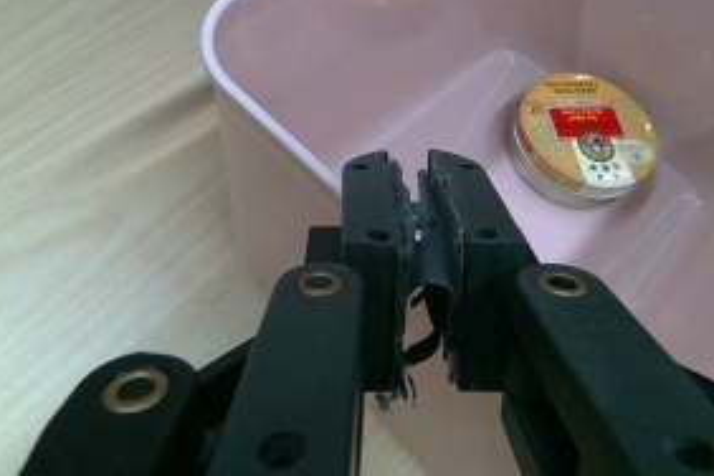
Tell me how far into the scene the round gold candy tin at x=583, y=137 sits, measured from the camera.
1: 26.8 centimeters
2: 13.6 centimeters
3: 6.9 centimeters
1: 26.8 centimeters
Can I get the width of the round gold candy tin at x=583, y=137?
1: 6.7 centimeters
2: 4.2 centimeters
1: 6.7 centimeters
